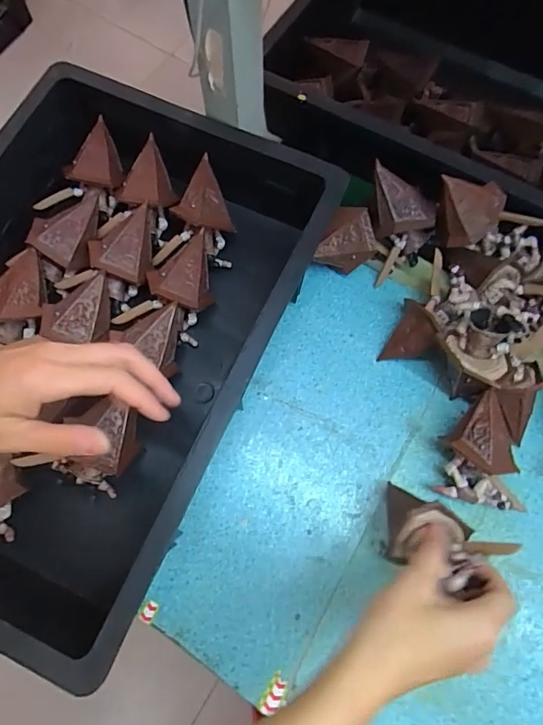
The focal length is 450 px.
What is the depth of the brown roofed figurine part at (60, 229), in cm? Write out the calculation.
Opposite edges: (87, 191), (86, 267)
True size ≈ 7.4 cm
Size in the image = √((87 - 86)² + (267 - 191)²) = 76 px
Distance from the camera = focal length × true size / size in the image = 450 × 7.4 / 76 = 43.8 cm
